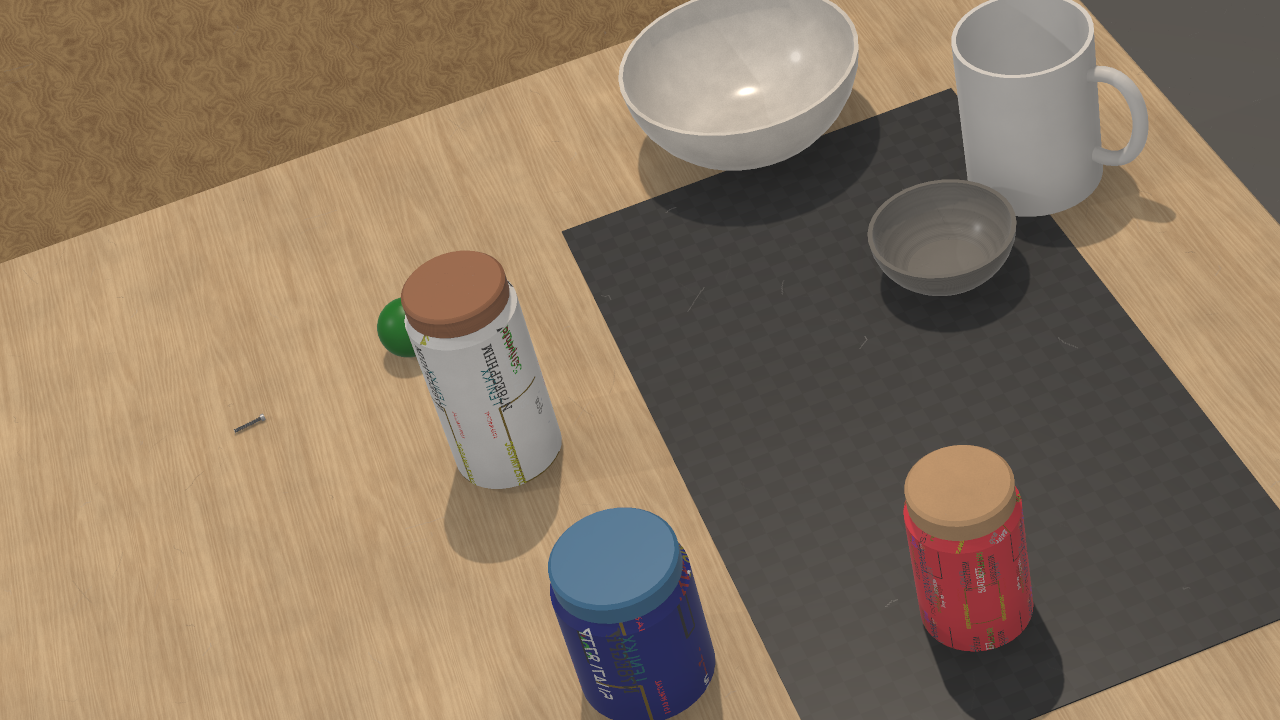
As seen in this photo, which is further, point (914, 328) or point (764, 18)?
point (764, 18)

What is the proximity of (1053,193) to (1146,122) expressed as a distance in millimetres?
76

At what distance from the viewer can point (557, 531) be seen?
1.31m

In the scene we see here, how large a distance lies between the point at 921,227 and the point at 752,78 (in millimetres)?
215

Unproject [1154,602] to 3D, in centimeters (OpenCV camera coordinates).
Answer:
(27.7, 13.1, 118.3)

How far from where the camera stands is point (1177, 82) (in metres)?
2.86

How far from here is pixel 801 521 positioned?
1.27 metres

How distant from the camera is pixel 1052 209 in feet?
4.65

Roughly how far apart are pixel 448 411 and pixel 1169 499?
41.7 cm

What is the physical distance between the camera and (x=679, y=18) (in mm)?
1554

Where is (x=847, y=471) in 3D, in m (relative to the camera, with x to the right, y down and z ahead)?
(0.122, 0.066, 1.294)

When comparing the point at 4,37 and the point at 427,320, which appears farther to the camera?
the point at 4,37

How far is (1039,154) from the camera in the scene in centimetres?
138.4

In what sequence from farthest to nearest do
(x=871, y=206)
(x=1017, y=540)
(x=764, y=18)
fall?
1. (x=764, y=18)
2. (x=871, y=206)
3. (x=1017, y=540)

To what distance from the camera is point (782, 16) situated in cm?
155.4

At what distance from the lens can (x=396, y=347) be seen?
1421 mm

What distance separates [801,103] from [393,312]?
334 millimetres

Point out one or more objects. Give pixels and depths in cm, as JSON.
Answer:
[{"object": "bowl", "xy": [942, 236], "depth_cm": 141.6}, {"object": "jar", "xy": [968, 548], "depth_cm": 112.0}]
